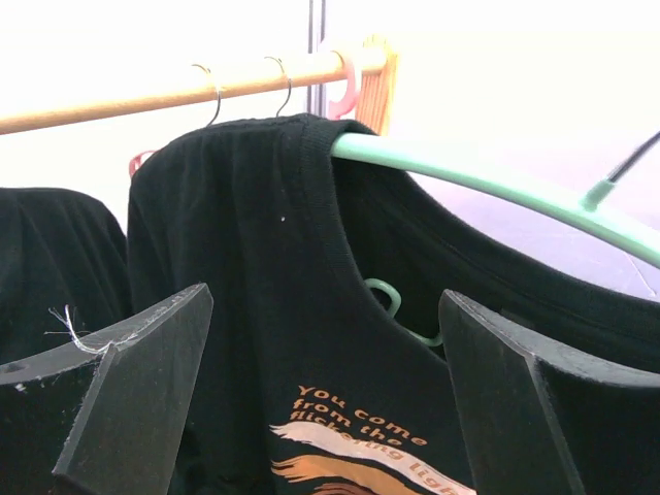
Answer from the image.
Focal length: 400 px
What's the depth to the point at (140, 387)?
The camera is 9.4 cm from the point at (140, 387).
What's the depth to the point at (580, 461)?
The camera is 6.8 cm from the point at (580, 461).
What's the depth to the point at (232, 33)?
The camera is 58.4 cm from the point at (232, 33).
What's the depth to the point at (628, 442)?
The camera is 5.7 cm from the point at (628, 442).
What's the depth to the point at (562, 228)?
The camera is 57.7 cm from the point at (562, 228).
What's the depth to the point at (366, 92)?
The camera is 47.1 cm from the point at (366, 92).
